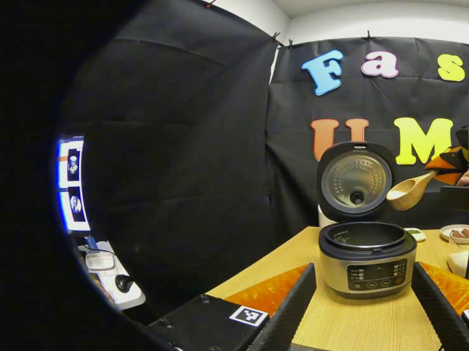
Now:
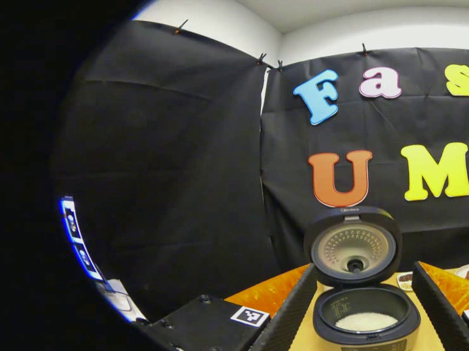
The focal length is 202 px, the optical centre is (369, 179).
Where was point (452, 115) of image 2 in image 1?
[441, 95]
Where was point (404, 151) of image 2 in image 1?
[397, 122]
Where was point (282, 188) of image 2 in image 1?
[284, 150]
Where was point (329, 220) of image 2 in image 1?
[337, 149]
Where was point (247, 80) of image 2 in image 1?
[261, 53]
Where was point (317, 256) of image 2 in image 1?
[323, 187]
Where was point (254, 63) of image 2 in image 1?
[268, 40]
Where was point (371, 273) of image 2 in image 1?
[370, 206]
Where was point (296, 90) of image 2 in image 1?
[304, 65]
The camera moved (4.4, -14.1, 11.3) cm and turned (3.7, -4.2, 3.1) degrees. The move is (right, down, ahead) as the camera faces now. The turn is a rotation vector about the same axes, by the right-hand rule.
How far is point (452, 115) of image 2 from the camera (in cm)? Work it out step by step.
Match in image 1: (441, 95)
Lens distortion: too large to triangulate
Depth by eye: about 94.1 cm
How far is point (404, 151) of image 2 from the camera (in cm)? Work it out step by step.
Match in image 1: (397, 122)
Lens distortion: too large to triangulate
Depth by eye: about 97.3 cm
